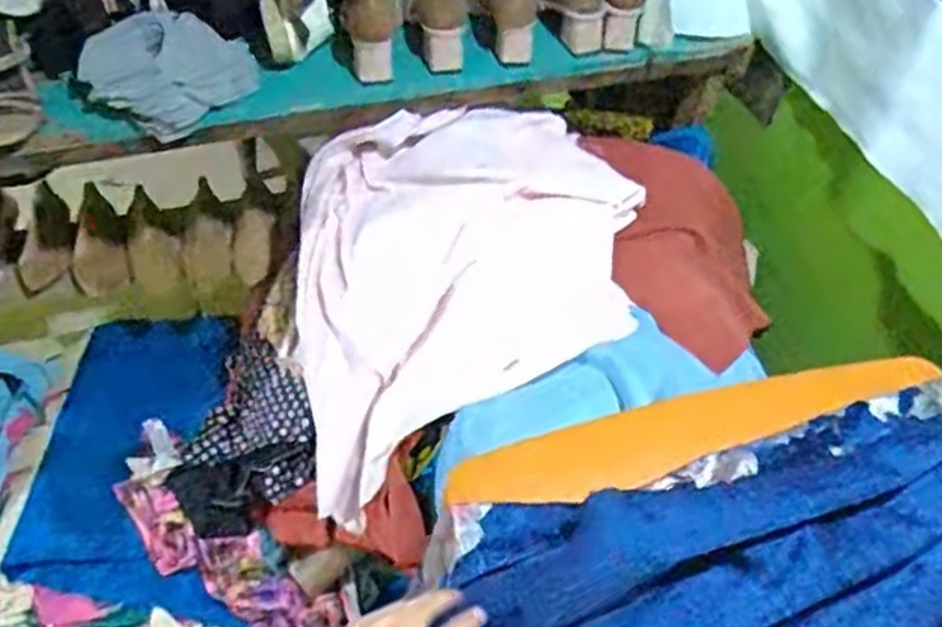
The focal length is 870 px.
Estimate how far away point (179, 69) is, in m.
1.04
